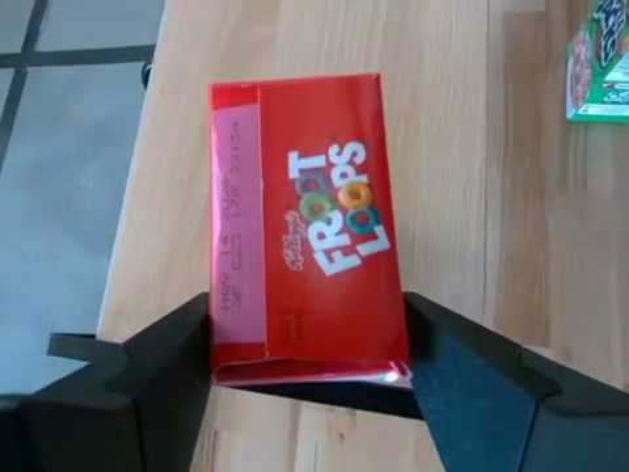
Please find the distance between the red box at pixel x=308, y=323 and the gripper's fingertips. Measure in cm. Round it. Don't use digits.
Two centimetres
